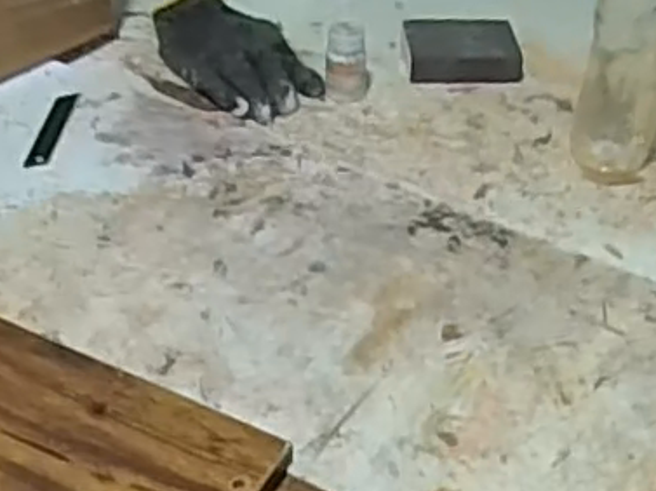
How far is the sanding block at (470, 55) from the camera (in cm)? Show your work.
Edge pixels: (407, 52), (522, 53)
Real span ≈ 10.0 cm
Span in pixels = √((522 − 407)² + (53 − 52)²) = 115 px
Focal length ≈ 1020 px
Distance from the camera = focal length × real span ÷ span in pixels = 1020 × 10.0 ÷ 115 = 88.7 cm
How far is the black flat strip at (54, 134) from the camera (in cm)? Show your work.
Edge pixels: (70, 94), (33, 167)
Real span ≈ 6.1 cm
Span in pixels = √((70 − 33)² + (167 − 94)²) = 82 px
Distance from the camera = focal length × real span ÷ span in pixels = 1020 × 6.1 ÷ 82 = 75.9 cm
